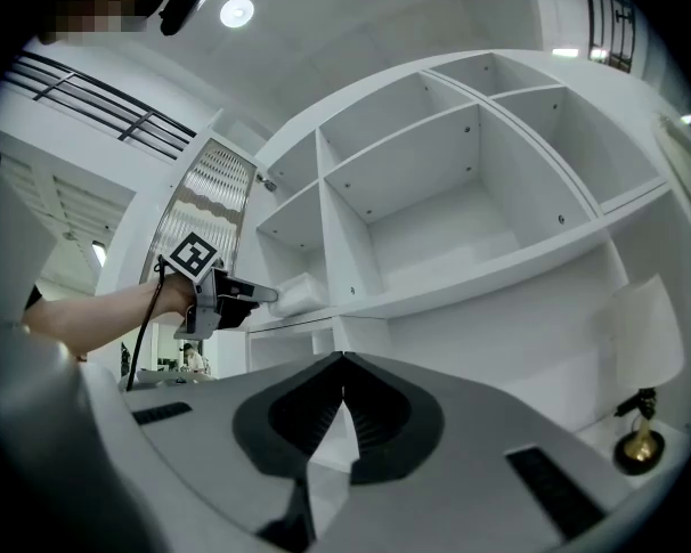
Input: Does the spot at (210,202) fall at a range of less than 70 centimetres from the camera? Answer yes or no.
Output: Yes.
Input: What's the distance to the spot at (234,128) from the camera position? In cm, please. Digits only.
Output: 237.4
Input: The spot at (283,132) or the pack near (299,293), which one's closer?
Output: pack near (299,293)
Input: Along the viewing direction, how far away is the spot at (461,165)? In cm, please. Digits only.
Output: 35.9
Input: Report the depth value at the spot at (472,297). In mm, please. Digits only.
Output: 354
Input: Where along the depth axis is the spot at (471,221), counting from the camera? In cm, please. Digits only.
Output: 39.4
